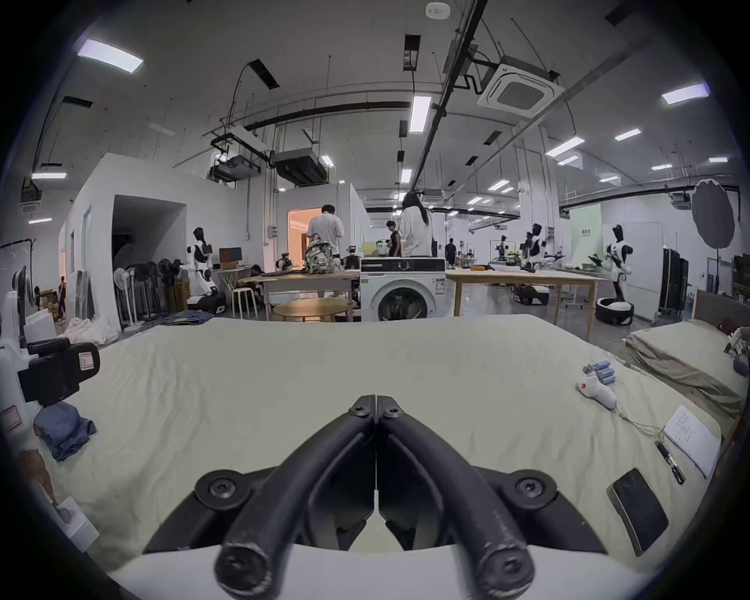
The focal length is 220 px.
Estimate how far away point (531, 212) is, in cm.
509.5
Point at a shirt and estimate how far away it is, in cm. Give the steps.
Pixel: (415, 234)
Endpoints: (399, 231), (432, 231)
Apparent size = 432 - 399 = 33 px
True size ~ 39.5 cm
Distance = focal length * true size / apparent size = 220 * 39.5 / 33 = 263.3 cm
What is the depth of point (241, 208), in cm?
539.5
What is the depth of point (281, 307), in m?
1.97
